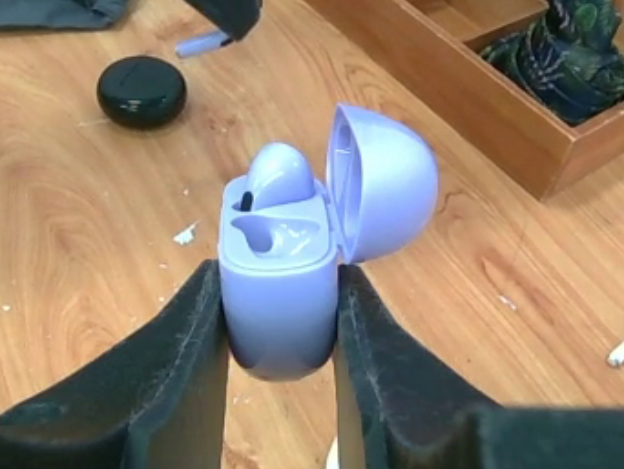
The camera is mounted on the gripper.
### Quick one: the spot at (604,8) nearer the lens than the spot at (22,356)? Write 1 for yes and 0 for no.
0

### Would you say the spot at (73,424) or the spot at (362,123) is farther from the camera?
The spot at (362,123)

### Estimate the distance between the camera and the spot at (384,236).
~121 millimeters

### is the spot at (566,345) further away than 200 millimeters from cam
Write 1 for yes and 0 for no.
1

### What depth does the camera see the spot at (484,316) at?
~340 millimeters

### How far are the spot at (22,356) and the spot at (604,8) from each other?
~339 millimeters

